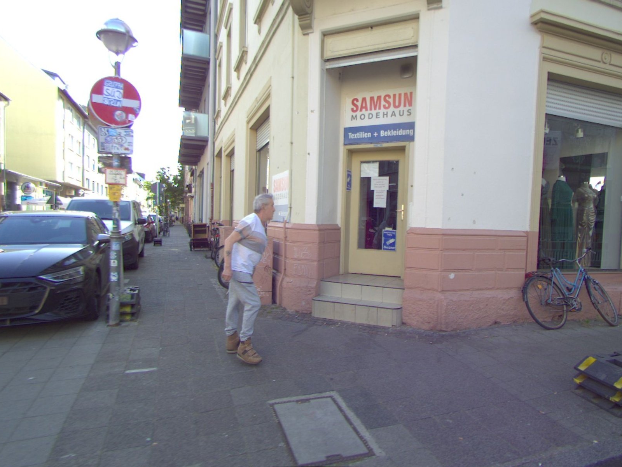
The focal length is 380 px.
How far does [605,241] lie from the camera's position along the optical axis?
6.69 metres

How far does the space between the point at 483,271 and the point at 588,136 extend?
4110 mm

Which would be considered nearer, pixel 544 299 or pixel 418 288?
pixel 418 288

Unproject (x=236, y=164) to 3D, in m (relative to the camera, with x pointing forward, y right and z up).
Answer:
(10.57, -2.04, 1.82)

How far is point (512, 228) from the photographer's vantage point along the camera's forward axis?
5.25 m

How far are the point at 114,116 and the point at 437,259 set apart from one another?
4.44 meters

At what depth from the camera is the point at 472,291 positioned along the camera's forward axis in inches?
196

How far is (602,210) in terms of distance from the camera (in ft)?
22.1

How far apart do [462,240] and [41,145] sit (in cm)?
4144

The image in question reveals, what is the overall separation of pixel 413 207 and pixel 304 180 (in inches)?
64.2

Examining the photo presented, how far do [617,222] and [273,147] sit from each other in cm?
594

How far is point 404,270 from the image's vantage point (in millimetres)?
4971

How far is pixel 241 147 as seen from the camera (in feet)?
31.8

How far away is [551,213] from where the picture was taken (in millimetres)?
6522

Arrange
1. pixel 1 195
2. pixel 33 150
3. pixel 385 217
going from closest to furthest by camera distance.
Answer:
pixel 385 217 < pixel 1 195 < pixel 33 150

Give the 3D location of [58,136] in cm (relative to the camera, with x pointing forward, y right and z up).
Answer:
(3737, -2427, 897)

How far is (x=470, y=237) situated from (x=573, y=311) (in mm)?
2158

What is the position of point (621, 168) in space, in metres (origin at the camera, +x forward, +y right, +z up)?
(6.36, 5.23, 1.05)

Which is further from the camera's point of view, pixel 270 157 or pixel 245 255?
pixel 270 157

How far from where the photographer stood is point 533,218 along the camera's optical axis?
6.13 metres

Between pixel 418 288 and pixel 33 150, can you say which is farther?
pixel 33 150

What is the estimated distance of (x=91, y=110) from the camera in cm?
461

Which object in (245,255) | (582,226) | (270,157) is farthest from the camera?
(582,226)
